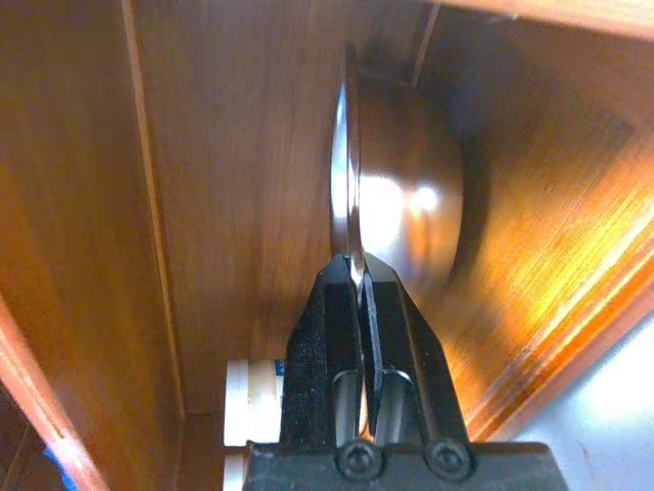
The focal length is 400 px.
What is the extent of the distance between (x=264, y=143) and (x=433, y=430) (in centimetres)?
20.2

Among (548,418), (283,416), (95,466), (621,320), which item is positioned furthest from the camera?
(95,466)

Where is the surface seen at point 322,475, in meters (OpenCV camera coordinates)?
(0.000, 0.033, 0.057)

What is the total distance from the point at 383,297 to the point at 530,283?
0.05 meters

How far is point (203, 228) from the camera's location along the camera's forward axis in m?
0.28

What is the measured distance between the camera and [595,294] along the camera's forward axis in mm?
91

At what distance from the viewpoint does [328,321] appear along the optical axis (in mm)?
79

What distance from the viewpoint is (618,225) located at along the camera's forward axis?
8.5 centimetres

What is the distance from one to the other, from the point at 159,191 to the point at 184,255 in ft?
0.18

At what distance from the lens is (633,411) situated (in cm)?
9.3

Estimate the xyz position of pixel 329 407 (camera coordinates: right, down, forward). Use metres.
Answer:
(0.001, 0.026, 0.065)

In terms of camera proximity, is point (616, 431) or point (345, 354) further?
point (616, 431)

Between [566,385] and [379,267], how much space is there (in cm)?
6.3

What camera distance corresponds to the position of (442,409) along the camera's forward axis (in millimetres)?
66

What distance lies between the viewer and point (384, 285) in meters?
0.09

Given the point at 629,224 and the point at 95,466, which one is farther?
the point at 95,466

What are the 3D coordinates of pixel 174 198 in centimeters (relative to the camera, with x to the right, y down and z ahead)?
(-9.5, -2.9, 25.8)

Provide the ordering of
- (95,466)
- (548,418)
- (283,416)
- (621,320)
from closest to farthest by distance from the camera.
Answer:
(283,416) < (621,320) < (548,418) < (95,466)

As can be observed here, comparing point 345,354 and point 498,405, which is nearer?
point 345,354

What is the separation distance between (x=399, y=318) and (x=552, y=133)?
0.219ft

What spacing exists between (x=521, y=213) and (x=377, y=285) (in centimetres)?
5.7

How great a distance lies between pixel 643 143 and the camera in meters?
0.08

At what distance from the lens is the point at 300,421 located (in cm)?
6.4
